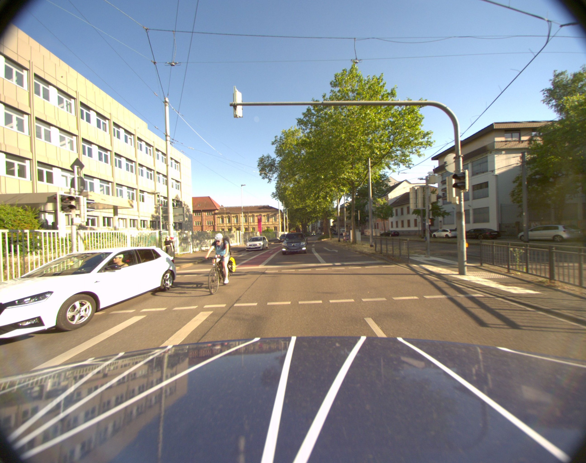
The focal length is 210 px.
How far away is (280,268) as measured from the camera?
32.3ft

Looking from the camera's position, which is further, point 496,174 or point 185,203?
point 185,203

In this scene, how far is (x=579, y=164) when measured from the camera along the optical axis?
18490 mm

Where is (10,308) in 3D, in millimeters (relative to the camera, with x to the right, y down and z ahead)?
(-4406, 1166, 3203)

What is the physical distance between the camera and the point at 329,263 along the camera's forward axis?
10.6m

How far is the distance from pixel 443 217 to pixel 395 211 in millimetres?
17828

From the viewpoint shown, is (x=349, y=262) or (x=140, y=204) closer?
(x=349, y=262)

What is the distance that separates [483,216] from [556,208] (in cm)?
685

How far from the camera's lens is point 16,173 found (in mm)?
20086

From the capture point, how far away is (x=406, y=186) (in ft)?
198

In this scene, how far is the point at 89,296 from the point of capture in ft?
13.1

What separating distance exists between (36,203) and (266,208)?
63987mm

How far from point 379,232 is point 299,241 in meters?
44.4

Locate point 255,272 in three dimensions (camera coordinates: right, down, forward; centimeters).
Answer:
(-171, 171, 916)

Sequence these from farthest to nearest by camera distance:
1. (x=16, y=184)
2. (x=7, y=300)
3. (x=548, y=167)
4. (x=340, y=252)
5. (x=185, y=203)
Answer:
(x=185, y=203), (x=16, y=184), (x=548, y=167), (x=340, y=252), (x=7, y=300)

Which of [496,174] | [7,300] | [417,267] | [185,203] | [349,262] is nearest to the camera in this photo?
[7,300]

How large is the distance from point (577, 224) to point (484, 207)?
10.4 metres

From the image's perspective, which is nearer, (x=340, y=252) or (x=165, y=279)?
(x=165, y=279)

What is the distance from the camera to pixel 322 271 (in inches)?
336

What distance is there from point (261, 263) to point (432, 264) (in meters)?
8.57

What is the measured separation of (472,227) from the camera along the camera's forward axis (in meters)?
32.7

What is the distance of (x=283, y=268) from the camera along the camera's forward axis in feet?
31.6

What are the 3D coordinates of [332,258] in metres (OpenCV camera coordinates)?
(2.28, 1.48, 12.29)
